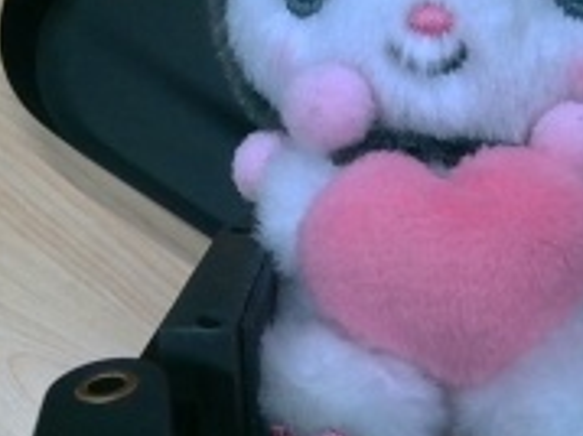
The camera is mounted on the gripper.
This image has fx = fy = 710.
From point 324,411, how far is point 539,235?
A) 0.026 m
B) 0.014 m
A) 0.026 m
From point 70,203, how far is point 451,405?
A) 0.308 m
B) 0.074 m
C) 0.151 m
A) 0.308 m
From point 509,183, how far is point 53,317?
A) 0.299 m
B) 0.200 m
A) 0.299 m
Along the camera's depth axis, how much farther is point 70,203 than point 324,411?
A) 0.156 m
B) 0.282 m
B) 0.282 m
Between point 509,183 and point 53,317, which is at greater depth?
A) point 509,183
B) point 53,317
B) point 53,317
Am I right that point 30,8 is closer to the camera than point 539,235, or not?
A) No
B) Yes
A) No
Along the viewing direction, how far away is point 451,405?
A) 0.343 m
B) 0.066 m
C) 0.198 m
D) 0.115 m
B) 0.066 m
